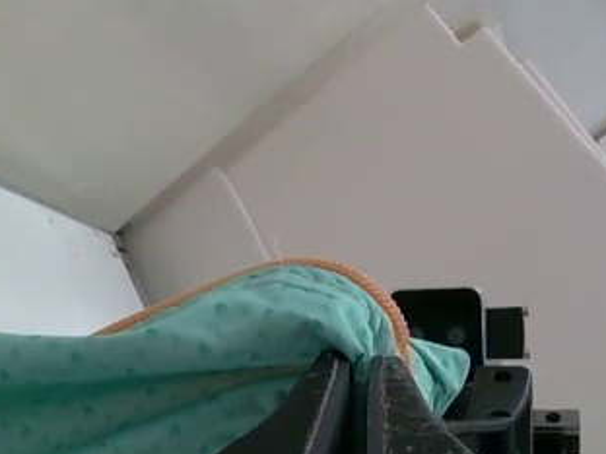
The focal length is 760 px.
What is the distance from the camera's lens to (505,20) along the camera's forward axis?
1.073 meters

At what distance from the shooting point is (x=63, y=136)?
831 millimetres

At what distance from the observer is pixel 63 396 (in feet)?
0.502

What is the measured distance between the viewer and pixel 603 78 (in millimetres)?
1370

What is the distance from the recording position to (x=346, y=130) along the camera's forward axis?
0.921 metres

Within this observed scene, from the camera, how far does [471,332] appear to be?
320 millimetres

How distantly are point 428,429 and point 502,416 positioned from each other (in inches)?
6.26

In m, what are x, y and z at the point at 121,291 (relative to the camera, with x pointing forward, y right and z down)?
(0.871, -0.200, 0.074)

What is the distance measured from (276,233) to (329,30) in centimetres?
24.6

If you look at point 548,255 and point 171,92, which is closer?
point 548,255

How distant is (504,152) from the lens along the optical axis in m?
0.837

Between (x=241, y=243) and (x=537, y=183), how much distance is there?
35.5 cm

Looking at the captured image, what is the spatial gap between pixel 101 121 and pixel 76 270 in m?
0.160

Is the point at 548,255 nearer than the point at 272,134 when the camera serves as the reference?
Yes

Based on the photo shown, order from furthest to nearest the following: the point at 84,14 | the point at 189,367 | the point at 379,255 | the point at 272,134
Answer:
the point at 272,134 → the point at 379,255 → the point at 84,14 → the point at 189,367

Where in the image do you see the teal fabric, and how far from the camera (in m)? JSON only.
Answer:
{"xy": [55, 394], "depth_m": 0.153}

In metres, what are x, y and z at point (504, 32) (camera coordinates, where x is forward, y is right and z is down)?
(1.096, 0.291, -0.282)

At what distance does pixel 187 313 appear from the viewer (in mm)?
154
